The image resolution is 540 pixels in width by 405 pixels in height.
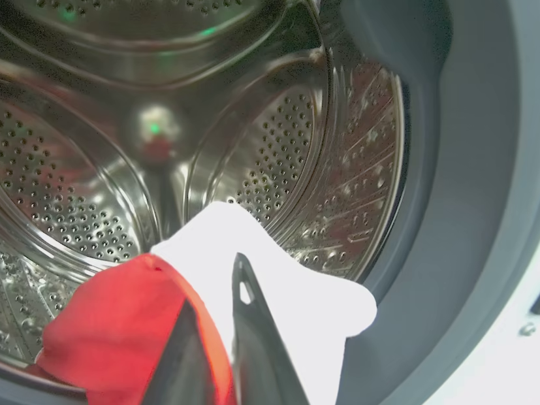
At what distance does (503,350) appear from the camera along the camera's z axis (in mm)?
163

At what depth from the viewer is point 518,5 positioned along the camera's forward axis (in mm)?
98

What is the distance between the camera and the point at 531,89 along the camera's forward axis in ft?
0.35

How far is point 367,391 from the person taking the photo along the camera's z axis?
0.15 meters

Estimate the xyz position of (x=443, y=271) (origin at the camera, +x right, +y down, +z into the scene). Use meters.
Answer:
(0.077, 0.031, 0.146)

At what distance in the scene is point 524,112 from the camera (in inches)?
4.35

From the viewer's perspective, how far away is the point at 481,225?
0.13 meters

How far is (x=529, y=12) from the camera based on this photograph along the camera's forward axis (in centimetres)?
9.8

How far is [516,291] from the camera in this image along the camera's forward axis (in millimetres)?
149

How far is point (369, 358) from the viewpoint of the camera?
0.16 meters
